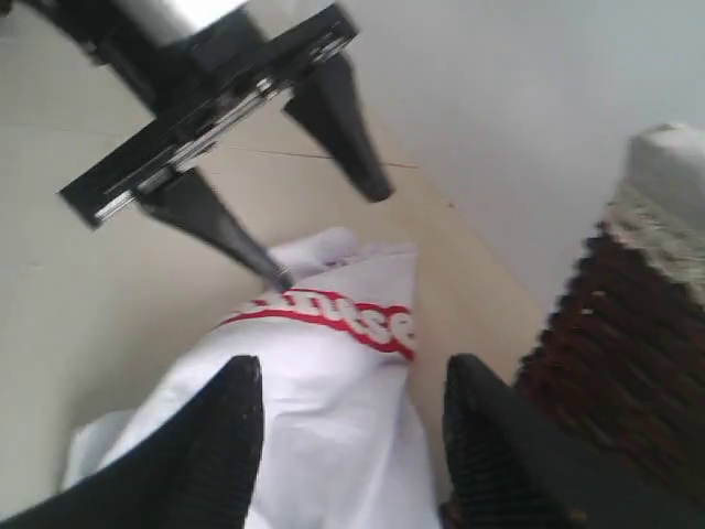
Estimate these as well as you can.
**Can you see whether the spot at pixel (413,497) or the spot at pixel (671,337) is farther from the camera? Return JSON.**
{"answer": "spot at pixel (413,497)"}

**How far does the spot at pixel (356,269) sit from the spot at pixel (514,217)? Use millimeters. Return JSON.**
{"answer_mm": 264}

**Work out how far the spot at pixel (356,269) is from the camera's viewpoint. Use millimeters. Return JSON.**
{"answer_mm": 661}

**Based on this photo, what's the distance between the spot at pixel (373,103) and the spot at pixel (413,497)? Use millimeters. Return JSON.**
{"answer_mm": 760}

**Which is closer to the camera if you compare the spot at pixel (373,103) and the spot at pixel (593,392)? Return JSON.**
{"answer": "spot at pixel (593,392)"}

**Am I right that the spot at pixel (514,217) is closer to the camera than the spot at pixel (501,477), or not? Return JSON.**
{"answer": false}

